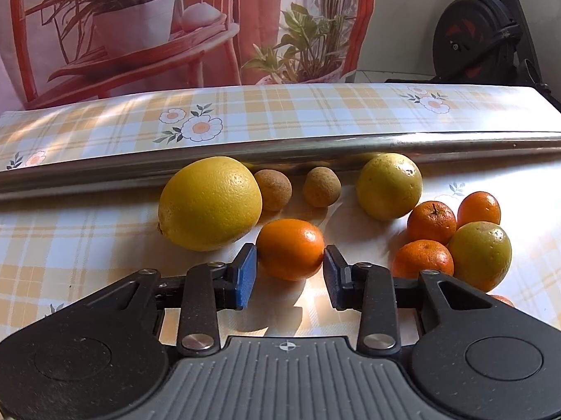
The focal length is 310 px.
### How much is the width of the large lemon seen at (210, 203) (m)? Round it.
Roughly 0.06 metres.

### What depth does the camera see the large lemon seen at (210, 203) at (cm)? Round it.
16 centimetres from the camera.

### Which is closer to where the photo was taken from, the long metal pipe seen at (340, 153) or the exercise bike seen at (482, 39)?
The long metal pipe is nearer the lens.

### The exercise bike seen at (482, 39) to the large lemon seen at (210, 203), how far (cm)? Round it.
Roughly 118 centimetres.

